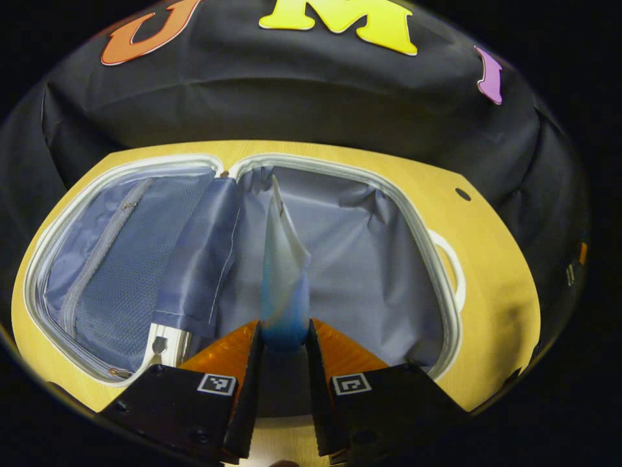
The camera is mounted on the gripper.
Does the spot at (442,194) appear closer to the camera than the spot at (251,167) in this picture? no
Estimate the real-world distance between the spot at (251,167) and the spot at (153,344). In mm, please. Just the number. 214
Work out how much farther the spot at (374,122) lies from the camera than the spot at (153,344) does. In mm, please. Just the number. 327
